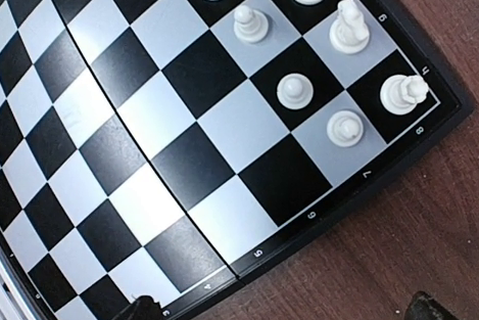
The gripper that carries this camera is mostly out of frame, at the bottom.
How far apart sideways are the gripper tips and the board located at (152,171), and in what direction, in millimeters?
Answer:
left 63 mm
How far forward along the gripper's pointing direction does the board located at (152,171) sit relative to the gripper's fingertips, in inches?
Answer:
3.1 in
